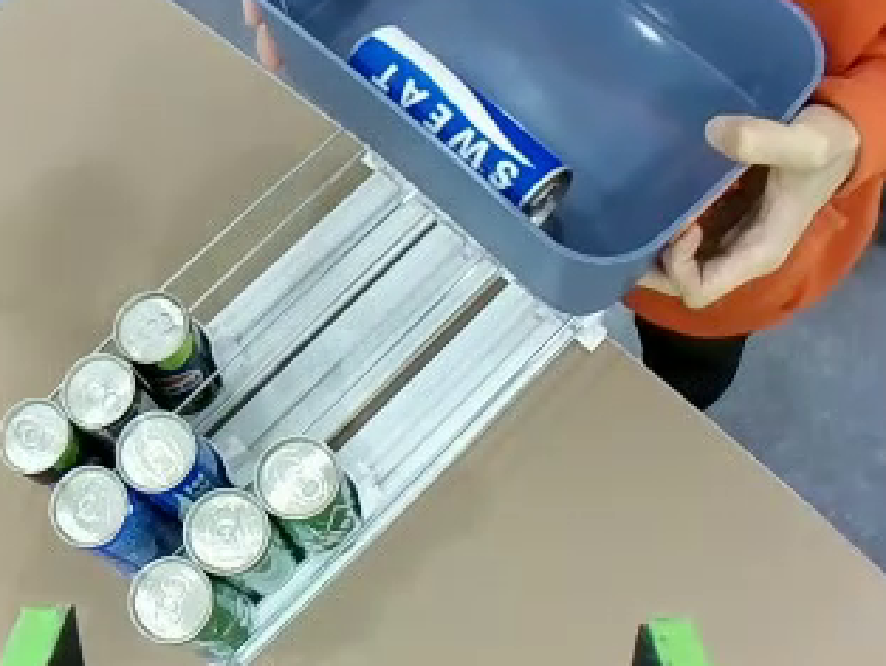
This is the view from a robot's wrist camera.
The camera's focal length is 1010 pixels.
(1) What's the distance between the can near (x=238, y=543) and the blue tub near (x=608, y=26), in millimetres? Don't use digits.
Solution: three hundred eighty-six millimetres
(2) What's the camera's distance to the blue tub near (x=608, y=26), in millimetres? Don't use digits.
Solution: five hundred ninety millimetres
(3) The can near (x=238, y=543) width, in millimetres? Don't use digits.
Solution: forty-seven millimetres
